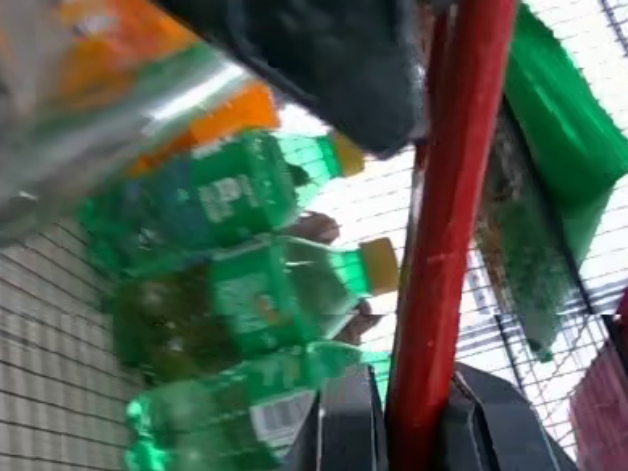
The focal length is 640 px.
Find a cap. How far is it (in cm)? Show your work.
Location: (380, 254)
Edges: (374, 240), (387, 292)
Apparent span = √((387 - 374)² + (292 - 240)²) = 54 px
True span ≈ 3.0 cm
Depth = focal length · true span / apparent span = 640 · 3.0 / 54 = 35.6 cm
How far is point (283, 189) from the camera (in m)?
0.360
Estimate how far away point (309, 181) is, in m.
0.368
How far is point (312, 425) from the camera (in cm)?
7.9
